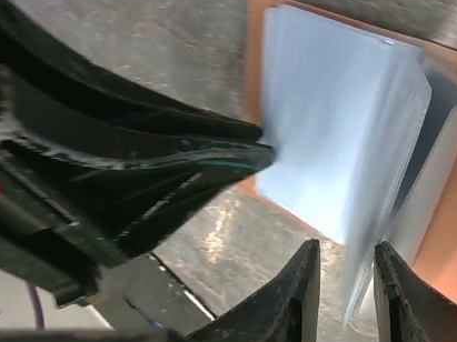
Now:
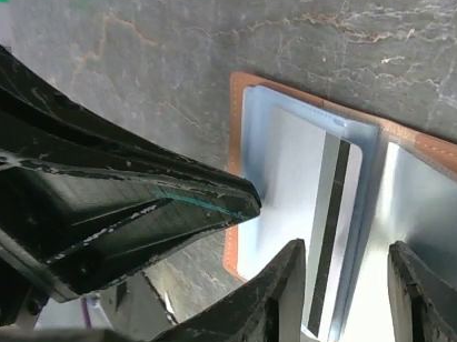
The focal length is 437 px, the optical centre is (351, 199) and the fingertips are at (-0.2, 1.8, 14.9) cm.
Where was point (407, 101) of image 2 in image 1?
out of view
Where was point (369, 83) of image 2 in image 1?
[417, 10]
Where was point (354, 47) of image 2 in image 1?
out of view
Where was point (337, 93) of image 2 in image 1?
[379, 18]
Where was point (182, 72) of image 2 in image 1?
out of view
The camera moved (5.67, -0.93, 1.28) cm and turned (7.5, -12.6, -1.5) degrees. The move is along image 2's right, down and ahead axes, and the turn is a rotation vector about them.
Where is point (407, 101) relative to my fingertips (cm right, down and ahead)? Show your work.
Same point in image 1: out of view, so can't triangulate
Depth by eye ≈ 14.1 cm
Right of the camera = (x - centre x) * depth / focal length = (407 - 351) * 14.1 / 437 = 1.8 cm
Down from the camera = (y - centre y) * depth / focal length = (101 - 199) * 14.1 / 437 = -3.2 cm
Offset = (right, down, depth) - fingertips = (1.8, -3.2, 14.1) - (-0.2, 1.8, 14.9) = (2.0, -5.0, -0.8) cm
Between the fingers? no
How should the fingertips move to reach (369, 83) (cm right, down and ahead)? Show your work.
Same point in image 1: (417, 10)
Lens distortion: small
Without the rotation = (417, 10) rotated by (-7.5, 12.6, 1.5) degrees = (519, 69)
Disparity in x = 519 - 369 = 150 px
Pixels from centre = 519 - 351 = 168 px
Depth = (focal length * move right - pixels from centre * move ahead) / disparity = (437 * 5.67 - 168 * 1.28) / 150 = (2477.79 - 215.04) / 150 = 2262.75 / 150 = 15.1 cm
Right of the camera = (x - centre x) * depth / focal length = (369 - 351) * 15.1 / 437 = 0.6 cm
Down from the camera = (y - centre y) * depth / focal length = (83 - 199) * 15.1 / 437 = -4.0 cm
Offset = (right, down, depth) - fingertips = (0.6, -4.0, 15.1) - (-0.2, 1.8, 14.9) = (0.8, -5.8, 0.2) cm
Between the fingers? no
